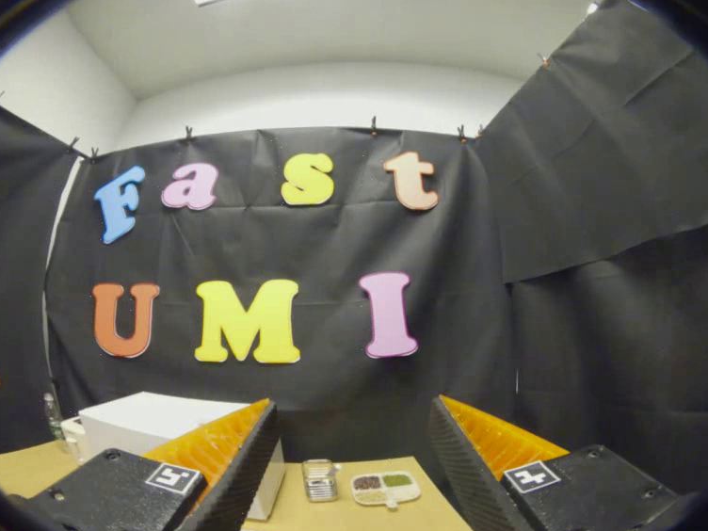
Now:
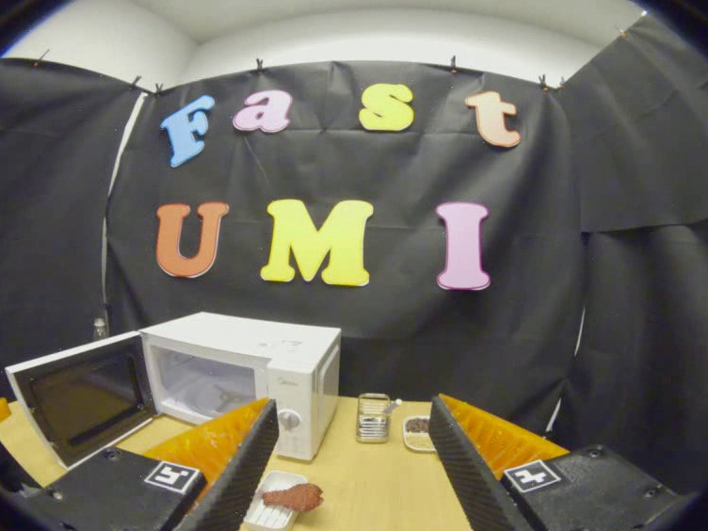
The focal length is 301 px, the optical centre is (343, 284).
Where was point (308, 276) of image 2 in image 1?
[240, 356]
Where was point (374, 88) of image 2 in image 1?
[295, 159]
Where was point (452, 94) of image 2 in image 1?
[371, 159]
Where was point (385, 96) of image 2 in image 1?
[306, 167]
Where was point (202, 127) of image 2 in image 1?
[133, 202]
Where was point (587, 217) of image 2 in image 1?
[508, 267]
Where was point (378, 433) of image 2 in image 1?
[328, 493]
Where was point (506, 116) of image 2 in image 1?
[423, 176]
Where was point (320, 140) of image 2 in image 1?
[245, 218]
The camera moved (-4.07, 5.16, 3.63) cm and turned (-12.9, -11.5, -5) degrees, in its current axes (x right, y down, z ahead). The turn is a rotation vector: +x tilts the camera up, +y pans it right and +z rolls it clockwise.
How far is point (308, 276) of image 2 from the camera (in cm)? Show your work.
In image 1: (240, 356)
Lens distortion: too large to triangulate
Depth by eye: about 96.9 cm
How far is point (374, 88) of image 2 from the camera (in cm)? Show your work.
In image 1: (295, 159)
Lens distortion: too large to triangulate
Depth by eye: about 89.7 cm
